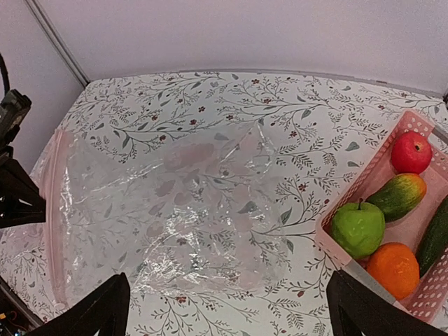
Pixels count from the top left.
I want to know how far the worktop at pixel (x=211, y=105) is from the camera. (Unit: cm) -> 53 cm
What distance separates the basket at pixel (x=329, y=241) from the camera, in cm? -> 25 cm
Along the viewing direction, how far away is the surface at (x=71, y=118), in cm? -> 64 cm
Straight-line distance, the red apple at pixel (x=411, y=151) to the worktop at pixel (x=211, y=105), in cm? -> 41 cm
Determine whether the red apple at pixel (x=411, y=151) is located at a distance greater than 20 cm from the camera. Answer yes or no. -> yes
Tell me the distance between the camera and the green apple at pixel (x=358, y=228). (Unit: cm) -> 26 cm
